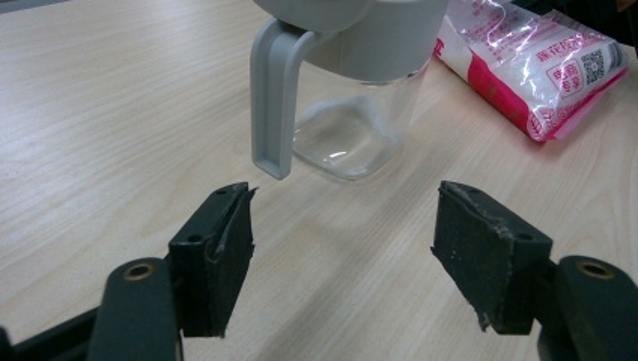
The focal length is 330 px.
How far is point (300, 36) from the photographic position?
12.8 cm

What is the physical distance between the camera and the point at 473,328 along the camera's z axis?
0.142 meters

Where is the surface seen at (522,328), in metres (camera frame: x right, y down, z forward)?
(0.046, 0.033, 0.073)

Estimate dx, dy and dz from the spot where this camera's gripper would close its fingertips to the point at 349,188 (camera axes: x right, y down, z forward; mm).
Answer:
(9, -3, 82)

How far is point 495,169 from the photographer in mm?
218

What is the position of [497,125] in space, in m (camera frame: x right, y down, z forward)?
(0.139, -0.043, 0.254)

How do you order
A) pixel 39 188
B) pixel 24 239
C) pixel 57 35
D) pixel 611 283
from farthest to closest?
pixel 57 35
pixel 39 188
pixel 24 239
pixel 611 283

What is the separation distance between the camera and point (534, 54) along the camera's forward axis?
255 millimetres

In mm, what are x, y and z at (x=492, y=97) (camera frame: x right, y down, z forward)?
(141, -68, 264)

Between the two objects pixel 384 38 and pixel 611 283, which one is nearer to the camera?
pixel 611 283

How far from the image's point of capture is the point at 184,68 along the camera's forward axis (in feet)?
0.917

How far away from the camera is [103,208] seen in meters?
0.172

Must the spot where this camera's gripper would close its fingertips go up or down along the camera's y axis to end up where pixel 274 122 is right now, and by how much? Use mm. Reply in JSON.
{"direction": "up", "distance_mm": 34}

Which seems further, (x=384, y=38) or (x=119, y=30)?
(x=119, y=30)

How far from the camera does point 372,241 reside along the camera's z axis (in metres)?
0.171

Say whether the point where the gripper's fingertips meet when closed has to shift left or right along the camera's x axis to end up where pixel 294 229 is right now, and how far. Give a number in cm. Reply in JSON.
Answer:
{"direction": "left", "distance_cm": 2.3}

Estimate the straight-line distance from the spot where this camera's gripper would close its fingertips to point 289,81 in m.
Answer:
0.055

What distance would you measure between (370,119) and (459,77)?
12.1 centimetres

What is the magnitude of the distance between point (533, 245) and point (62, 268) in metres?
0.182

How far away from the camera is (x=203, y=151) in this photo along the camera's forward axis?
8.21 inches

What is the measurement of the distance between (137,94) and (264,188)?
0.141m

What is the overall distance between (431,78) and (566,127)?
0.372 ft

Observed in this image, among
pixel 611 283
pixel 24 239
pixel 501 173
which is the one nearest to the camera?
pixel 611 283

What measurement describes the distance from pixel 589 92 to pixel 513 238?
250 mm

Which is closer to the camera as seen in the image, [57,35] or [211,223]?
[211,223]

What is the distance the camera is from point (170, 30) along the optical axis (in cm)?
33.2

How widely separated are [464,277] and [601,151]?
0.772ft
